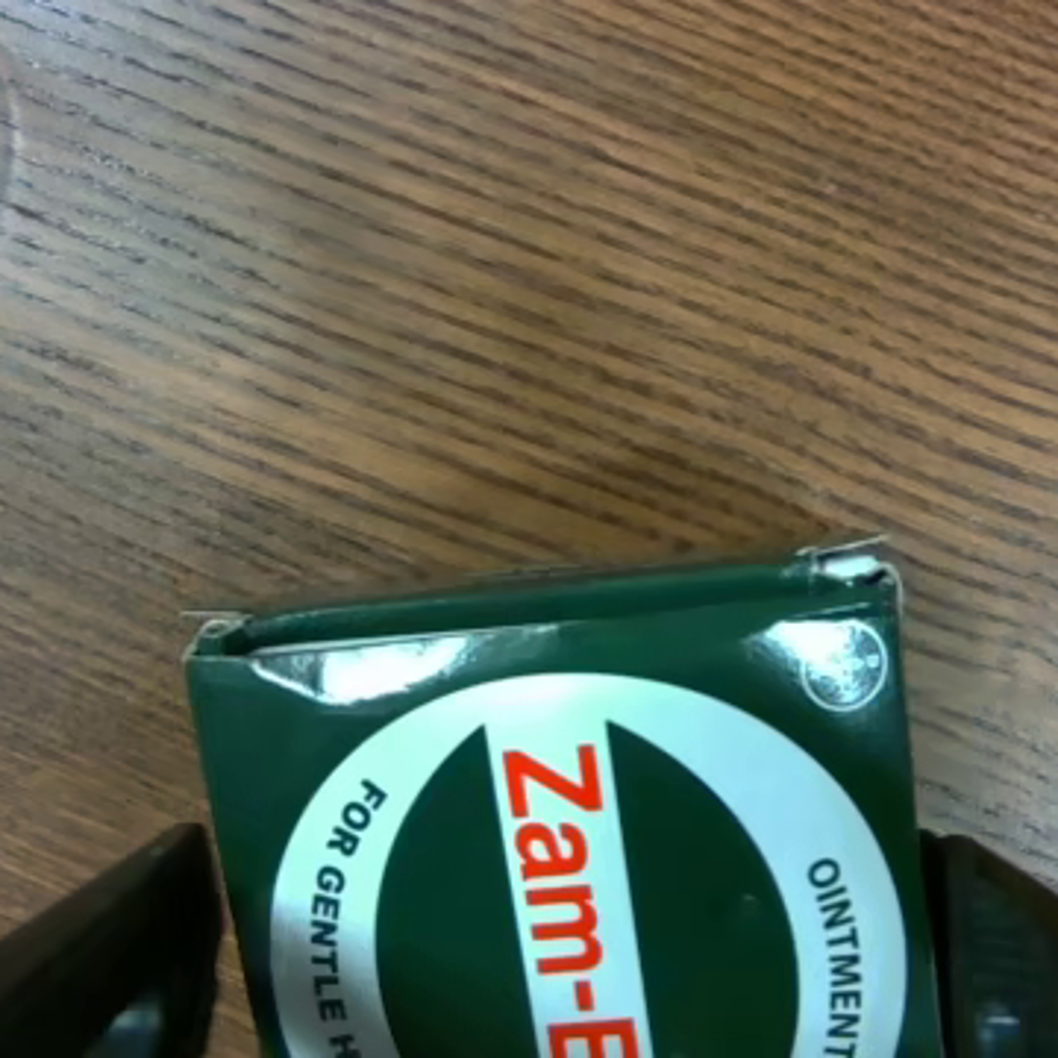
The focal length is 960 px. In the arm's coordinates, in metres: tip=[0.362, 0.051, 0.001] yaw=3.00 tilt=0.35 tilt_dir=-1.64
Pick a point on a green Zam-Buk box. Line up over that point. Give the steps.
Green Zam-Buk box: pixel (559, 774)
Where the gripper would land: (585, 875)
Gap right in the image ≈ -0.001 m
Gap up in the image ≈ 0.016 m
Image right, in the arm's axes = (cos(yaw), sin(yaw)) = (cos(3.00), sin(3.00)) = (-0.990, 0.141)
Image up, in the arm's axes = (-sin(yaw), cos(yaw)) = (-0.141, -0.990)
Move = gap right · image right + gap up · image up = -0.001 · (-0.990, 0.141) + 0.016 · (-0.141, -0.990) = (-0.001, -0.016) m
Target = tip + move = (0.362, 0.051) + (-0.001, -0.016) = (0.361, 0.035) m
Length of the move = √((-0.001)² + (-0.016)²) = 0.016 m
Lined up to begin with (within 0.02 m)? 0.016 < 0.02, so yes
